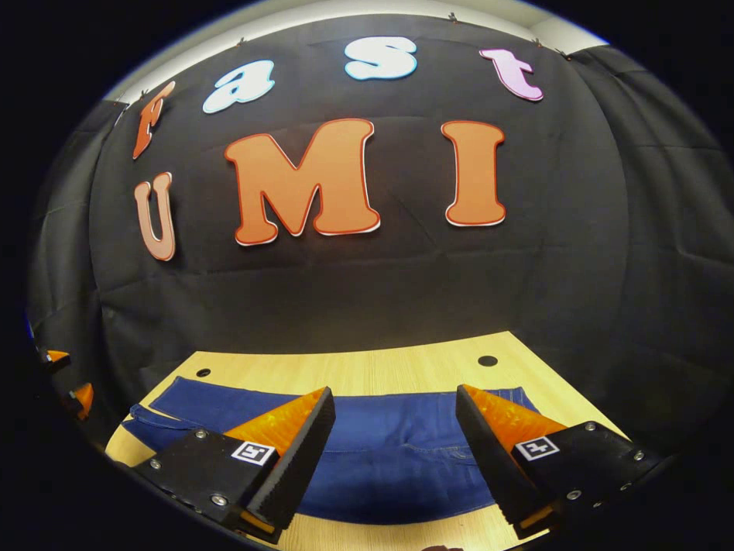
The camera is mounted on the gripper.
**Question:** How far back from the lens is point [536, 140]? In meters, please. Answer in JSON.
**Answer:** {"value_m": 0.451}

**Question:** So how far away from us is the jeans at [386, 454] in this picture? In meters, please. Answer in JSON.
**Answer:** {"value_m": 0.296}

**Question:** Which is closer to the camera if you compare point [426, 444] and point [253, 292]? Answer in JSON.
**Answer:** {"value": "point [426, 444]"}

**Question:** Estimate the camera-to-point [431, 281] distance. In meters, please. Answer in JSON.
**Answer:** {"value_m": 0.554}

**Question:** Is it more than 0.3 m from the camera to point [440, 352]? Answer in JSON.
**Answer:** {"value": true}

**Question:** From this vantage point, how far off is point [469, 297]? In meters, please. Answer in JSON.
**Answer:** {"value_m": 0.568}

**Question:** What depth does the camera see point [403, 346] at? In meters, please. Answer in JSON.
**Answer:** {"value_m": 0.619}

